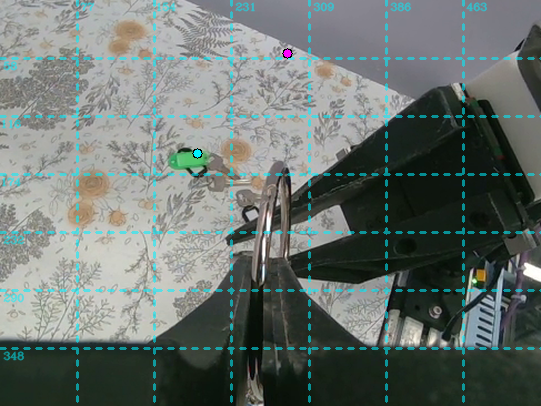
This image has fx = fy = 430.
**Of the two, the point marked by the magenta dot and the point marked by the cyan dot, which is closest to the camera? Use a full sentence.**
Of the point marked by the cyan dot and the point marked by the magenta dot, the one nearer the lens is the point marked by the cyan dot.

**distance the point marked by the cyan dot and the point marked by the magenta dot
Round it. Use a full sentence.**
The vector from the point marked by the cyan dot to the point marked by the magenta dot has a length of 26 centimetres.

